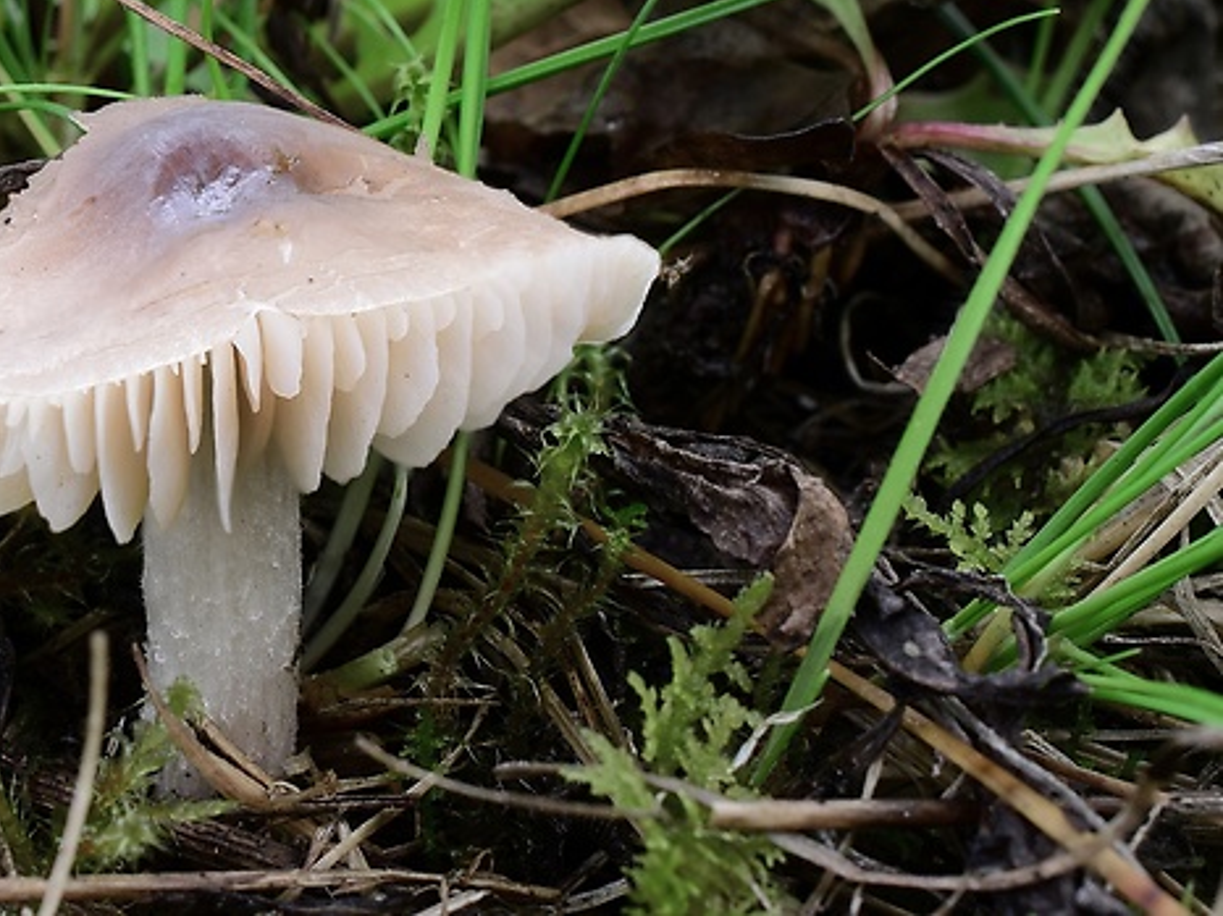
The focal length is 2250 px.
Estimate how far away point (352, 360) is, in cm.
11.5
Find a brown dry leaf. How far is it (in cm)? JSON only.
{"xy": [744, 513], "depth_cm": 12.7}
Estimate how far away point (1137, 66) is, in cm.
18.3
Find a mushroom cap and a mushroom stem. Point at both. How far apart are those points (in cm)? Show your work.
Mushroom cap: at (216, 318), depth ~ 11.2 cm
Mushroom stem: at (229, 607), depth ~ 12.9 cm
Offset in the image plane ~ 1.6 cm
Depth offset = 12.9 - 11.2 = 1.7 cm
Distance = sqrt(offset in the image plane**2 + depth offset**2) = sqrt(1.6**2 + 1.7**2) = 2.3 cm
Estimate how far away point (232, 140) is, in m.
0.125
